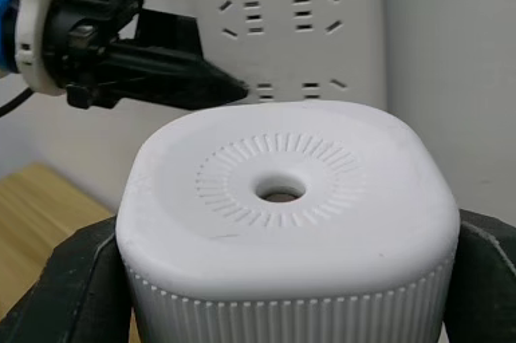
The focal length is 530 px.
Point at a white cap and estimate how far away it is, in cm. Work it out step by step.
Pixel: (288, 316)
Opposite edges: (130, 279), (450, 268)
Apparent size = sqrt((450 - 130)**2 + (279 - 268)**2) = 320 px
Real size ~ 4.7 cm
Depth = focal length * real size / apparent size = 530 * 4.7 / 320 = 7.8 cm
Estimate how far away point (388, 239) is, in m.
0.073
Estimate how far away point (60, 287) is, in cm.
7.1
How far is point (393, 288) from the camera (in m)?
0.071
